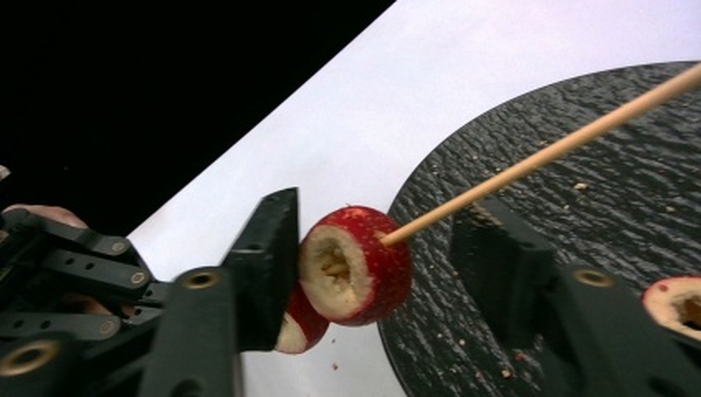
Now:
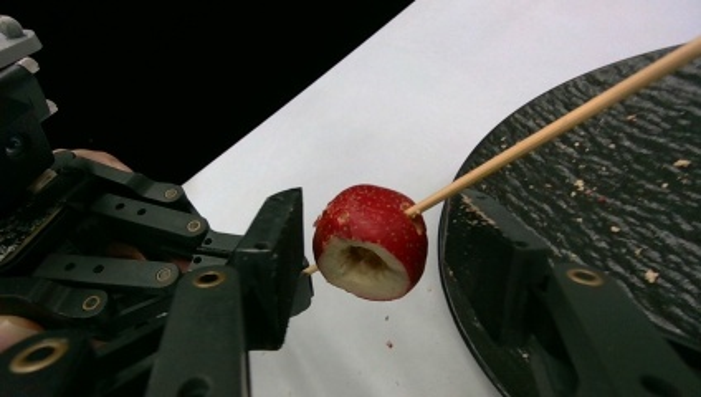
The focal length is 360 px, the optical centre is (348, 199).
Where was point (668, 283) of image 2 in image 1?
hidden
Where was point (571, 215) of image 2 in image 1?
hidden
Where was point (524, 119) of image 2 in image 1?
[454, 147]
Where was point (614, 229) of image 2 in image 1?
hidden
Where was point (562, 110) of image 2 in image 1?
[487, 137]
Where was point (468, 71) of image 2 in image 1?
[415, 95]
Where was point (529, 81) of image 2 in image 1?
[467, 105]
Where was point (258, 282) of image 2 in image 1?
on the gripper
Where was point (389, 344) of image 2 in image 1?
[334, 366]
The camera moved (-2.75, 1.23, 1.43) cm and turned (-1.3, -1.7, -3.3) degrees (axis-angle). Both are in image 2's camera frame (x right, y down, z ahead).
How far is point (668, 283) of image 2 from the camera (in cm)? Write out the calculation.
Match in image 1: hidden, so can't triangulate
Depth ≈ 13.2 cm
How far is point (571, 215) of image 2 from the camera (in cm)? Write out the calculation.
Match in image 1: hidden, so can't triangulate
Depth ≈ 16.7 cm
